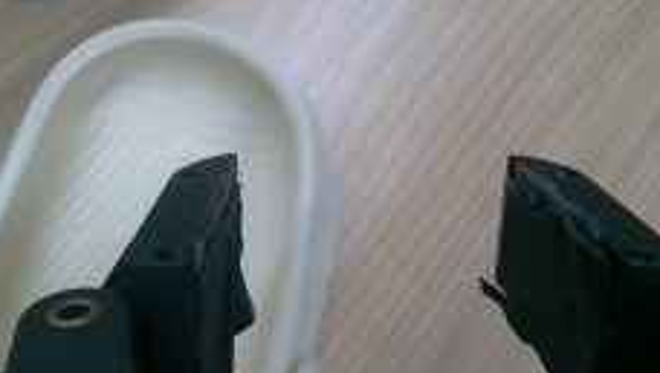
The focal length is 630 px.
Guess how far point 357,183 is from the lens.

Looks like 21.3 centimeters.

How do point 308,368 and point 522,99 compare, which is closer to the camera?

Closer: point 308,368

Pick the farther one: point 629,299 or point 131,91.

Point 131,91, it's more distant.

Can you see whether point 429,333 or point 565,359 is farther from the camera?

Point 429,333 is further away.

